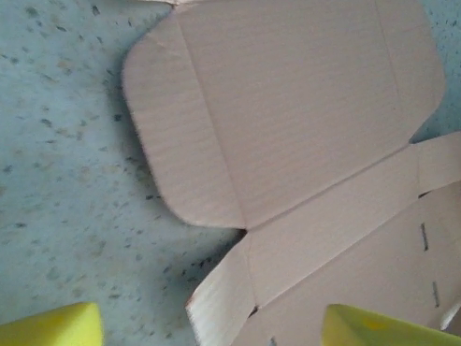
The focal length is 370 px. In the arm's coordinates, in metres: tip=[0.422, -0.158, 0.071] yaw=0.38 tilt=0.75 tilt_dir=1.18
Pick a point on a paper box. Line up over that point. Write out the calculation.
Paper box: at (281, 91)
Spot straight below the gripper: (130, 280)
Offset right in the image ≈ 0.077 m
Offset up in the image ≈ 0.087 m
Image right, in the arm's axes = (cos(yaw), sin(yaw)) = (cos(0.38), sin(0.38)) = (0.929, 0.371)
Image up, in the arm's axes = (-sin(yaw), cos(yaw)) = (-0.371, 0.929)
Move = offset right * image right + offset up * image up = 0.077 * (0.929, 0.371) + 0.087 * (-0.371, 0.929) = (0.039, 0.109) m
Goal = tip + move = (0.422, -0.158) + (0.039, 0.109) = (0.461, -0.049) m
Distance to move = sqrt(0.039^2 + 0.109^2) = 0.116 m
Lined up to begin with (within 0.02 m)? 0.116 >= 0.02, so no
